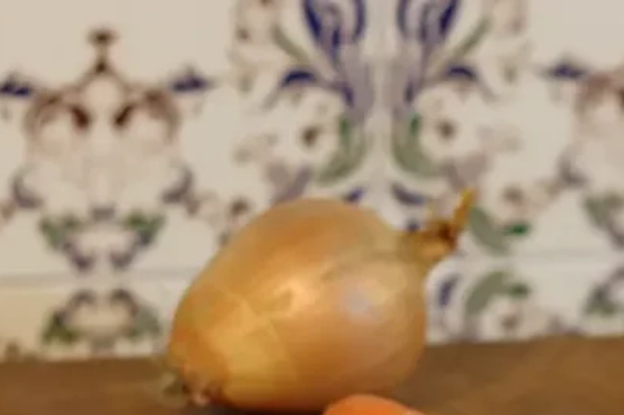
### Estimate depth: the yellow onion at [308, 308].
Around 1.25 meters.

### The yellow onion at [308, 308]: how long?
Around 0.12 meters.

